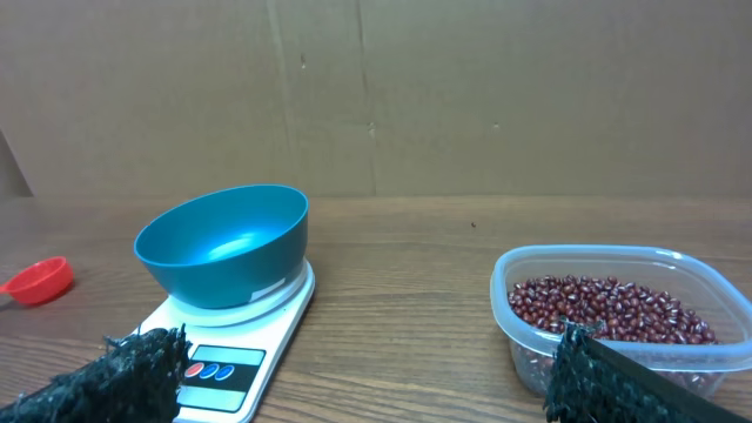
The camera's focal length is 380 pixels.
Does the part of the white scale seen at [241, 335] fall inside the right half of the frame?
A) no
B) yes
A) no
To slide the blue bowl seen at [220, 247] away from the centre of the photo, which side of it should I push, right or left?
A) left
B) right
B) right
